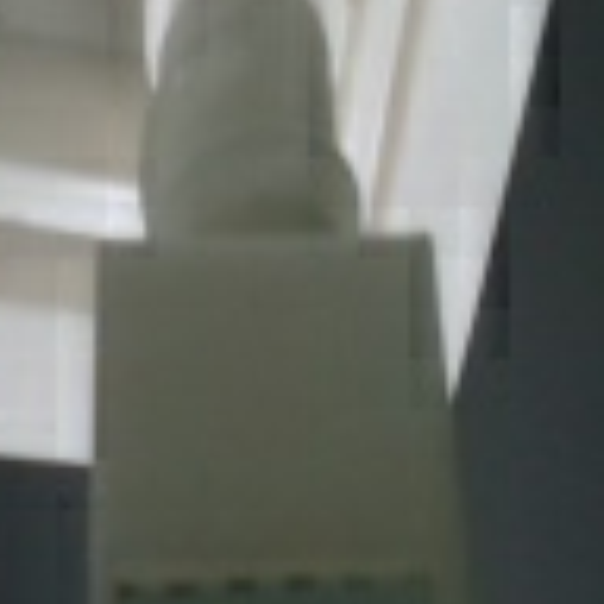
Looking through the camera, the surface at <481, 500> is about 0.246 m away.
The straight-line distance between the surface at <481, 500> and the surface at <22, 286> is 0.123 m.
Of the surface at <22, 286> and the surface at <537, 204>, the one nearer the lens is the surface at <22, 286>.
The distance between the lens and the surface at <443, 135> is 0.173 m.
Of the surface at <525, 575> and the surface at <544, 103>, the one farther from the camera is the surface at <525, 575>.
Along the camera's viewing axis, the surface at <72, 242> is 0.176 m out.
